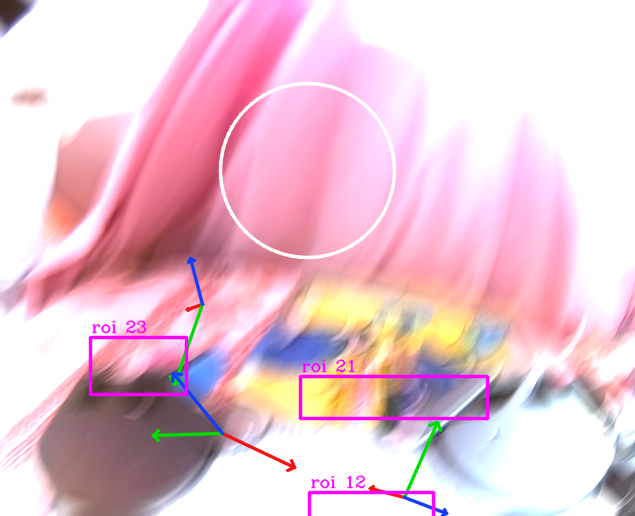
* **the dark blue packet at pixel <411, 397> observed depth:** 29 cm
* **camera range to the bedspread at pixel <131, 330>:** 37 cm
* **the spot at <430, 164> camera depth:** 49 cm
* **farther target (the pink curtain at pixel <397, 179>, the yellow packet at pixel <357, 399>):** The pink curtain
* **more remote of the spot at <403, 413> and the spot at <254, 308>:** The spot at <254, 308>
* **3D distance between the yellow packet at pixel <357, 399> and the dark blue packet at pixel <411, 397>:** 6 cm
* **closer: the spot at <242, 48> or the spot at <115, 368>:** The spot at <115, 368>
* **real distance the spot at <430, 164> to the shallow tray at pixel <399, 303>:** 26 cm
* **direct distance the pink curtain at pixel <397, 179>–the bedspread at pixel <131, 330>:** 53 cm
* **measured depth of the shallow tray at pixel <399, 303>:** 46 cm
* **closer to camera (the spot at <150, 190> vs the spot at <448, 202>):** The spot at <150, 190>
